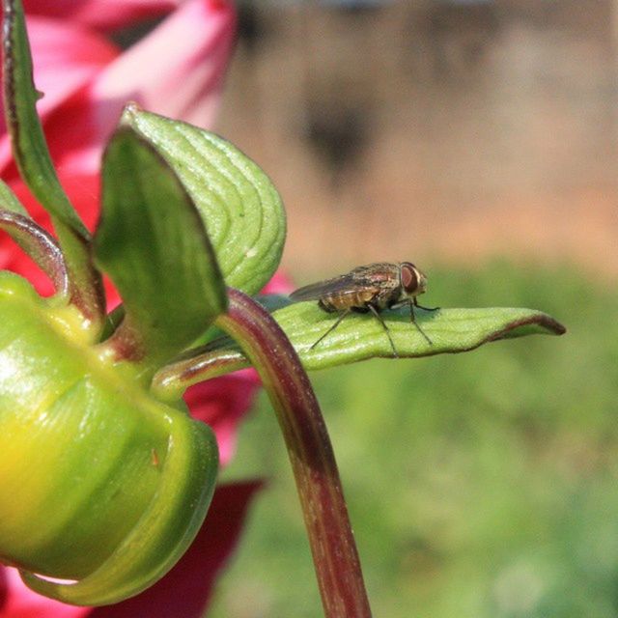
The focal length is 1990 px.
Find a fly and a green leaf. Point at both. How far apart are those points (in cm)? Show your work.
Fly: at (369, 293), depth ≈ 11.7 cm
Green leaf: at (365, 337), depth ≈ 10.6 cm
Offset in the image plane ≈ 0.3 cm
Depth offset = 11.7 − 10.6 = 1.1 cm
Straight-line distance = √(offset in the image plane² + depth offset²) = √(0.3² + 1.1²) = 1.1 cm
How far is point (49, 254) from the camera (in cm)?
10.6
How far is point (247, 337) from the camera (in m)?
0.098
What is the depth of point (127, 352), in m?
0.103
